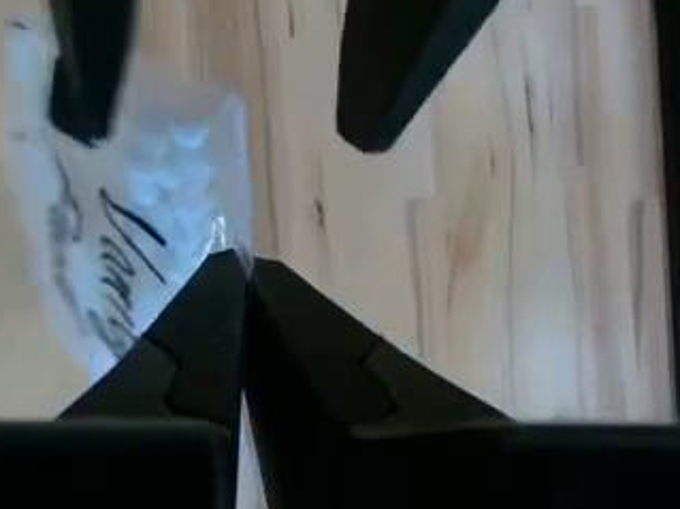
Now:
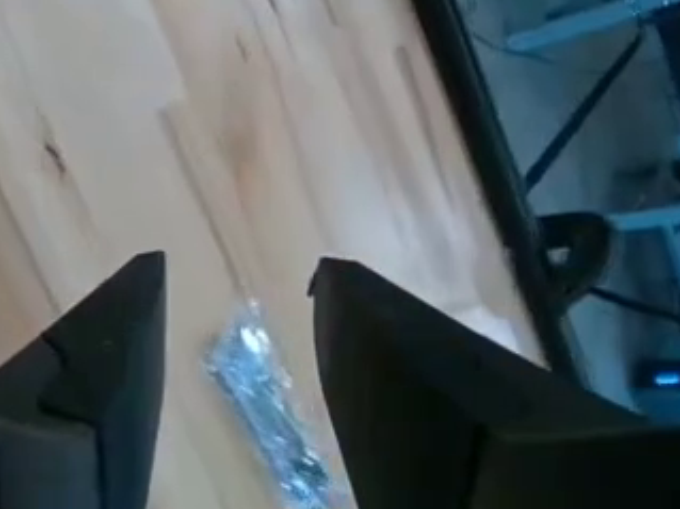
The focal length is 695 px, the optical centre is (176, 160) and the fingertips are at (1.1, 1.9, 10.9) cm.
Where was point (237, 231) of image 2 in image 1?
[437, 315]
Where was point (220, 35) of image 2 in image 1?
[478, 147]
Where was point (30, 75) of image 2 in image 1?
[322, 134]
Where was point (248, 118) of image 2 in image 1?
[479, 226]
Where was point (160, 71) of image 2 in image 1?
[421, 166]
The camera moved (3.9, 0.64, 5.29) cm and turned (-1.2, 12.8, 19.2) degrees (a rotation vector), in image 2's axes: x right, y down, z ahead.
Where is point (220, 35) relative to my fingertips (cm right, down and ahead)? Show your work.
In image 1: (478, 147)
Lens distortion: small
Corrected for the turn = (478, 147) rotated by (1.2, -12.8, -19.2) degrees = (289, 66)
Disparity in x = 289 − 220 = 69 px
Pixels from centre = 289 − 176 = 113 px
Depth = (focal length × move right − pixels from centre × move ahead) ÷ disparity = (695 × 3.9 − 113 × 5.29) ÷ 69 = (2710.5 − 597.77) ÷ 69 = 2112.73 ÷ 69 = 30.6 cm
Right of the camera = (x − centre x) × depth ÷ focal length = (220 − 176) × 30.6 ÷ 695 = 1.9 cm
Down from the camera = (y − centre y) × depth ÷ focal length = (35 − 160) × 30.6 ÷ 695 = -5.5 cm
From the fingertips = (right, down, depth) − fingertips = (1.9, -5.5, 30.6) − (1.1, 1.9, 10.9) = (0.8, -7.4, 19.7) cm
Between the fingers? no
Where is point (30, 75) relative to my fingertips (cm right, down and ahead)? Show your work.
In image 1: (322, 134)
Lens distortion: small
Corrected for the turn = (322, 134) rotated by (1.2, -12.8, -19.2) degrees = (149, 100)
Disparity in x = 149 − 30 = 119 px
Pixels from centre = 149 − 176 = -27 px
Depth = (focal length × move right − pixels from centre × move ahead) ÷ disparity = (695 × 3.9 − (-27) × 5.29) ÷ 119 = (2710.5 − (-142.83)) ÷ 119 = 2853.33 ÷ 119 = 24.0 cm
Right of the camera = (x − centre x) × depth ÷ focal length = (30 − 176) × 24.0 ÷ 695 = -5.0 cm
Down from the camera = (y − centre y) × depth ÷ focal length = (75 − 160) × 24.0 ÷ 695 = -2.9 cm
From the fingertips = (right, down, depth) − fingertips = (-5.0, -2.9, 24.0) − (1.1, 1.9, 10.9) = (-6.1, -4.8, 13.1) cm
Between the fingers? no
